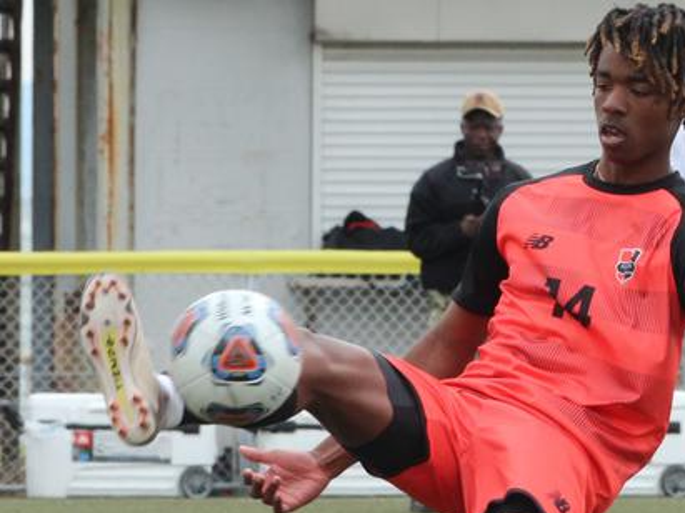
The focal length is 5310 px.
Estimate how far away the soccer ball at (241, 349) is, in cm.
799.0
